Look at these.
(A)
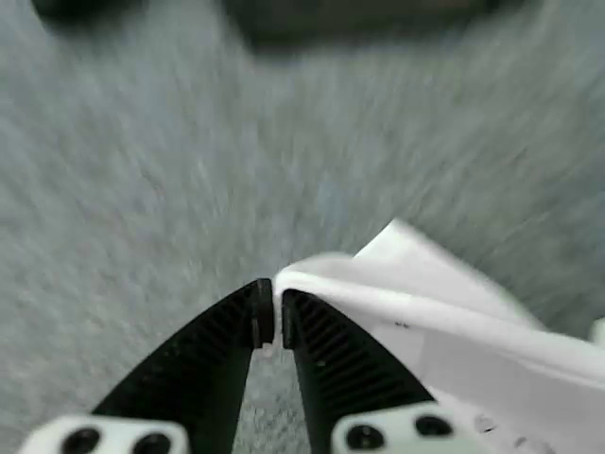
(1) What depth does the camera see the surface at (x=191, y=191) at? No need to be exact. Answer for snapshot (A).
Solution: 0.24 m.
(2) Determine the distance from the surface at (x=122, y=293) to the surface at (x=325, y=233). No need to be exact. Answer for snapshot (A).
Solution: 0.12 m.
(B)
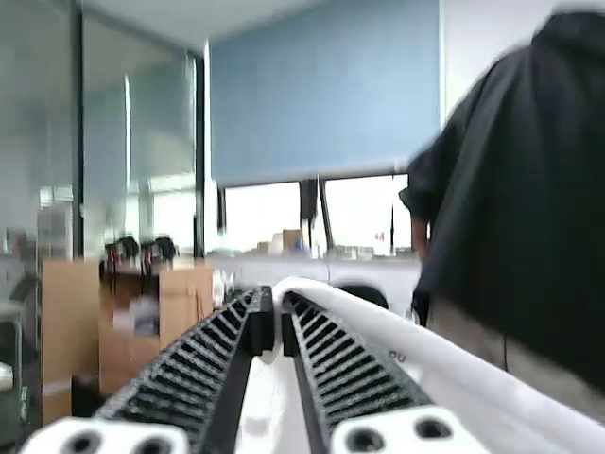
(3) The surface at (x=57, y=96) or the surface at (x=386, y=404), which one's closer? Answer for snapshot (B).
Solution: The surface at (x=386, y=404).
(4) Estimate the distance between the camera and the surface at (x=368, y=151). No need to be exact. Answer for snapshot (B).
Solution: 2.39 m.
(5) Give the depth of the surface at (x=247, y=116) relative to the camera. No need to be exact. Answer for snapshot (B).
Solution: 2.97 m.
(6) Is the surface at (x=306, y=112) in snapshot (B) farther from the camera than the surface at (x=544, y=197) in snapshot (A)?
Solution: Yes.
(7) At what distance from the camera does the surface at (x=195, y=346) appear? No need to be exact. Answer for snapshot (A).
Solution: 0.10 m.
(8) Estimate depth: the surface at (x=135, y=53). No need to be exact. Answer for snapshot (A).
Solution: 0.24 m.
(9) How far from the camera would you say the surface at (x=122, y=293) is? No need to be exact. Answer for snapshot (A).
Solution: 0.25 m.
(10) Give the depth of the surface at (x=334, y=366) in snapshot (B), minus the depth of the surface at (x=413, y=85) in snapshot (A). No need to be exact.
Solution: -0.14 m.
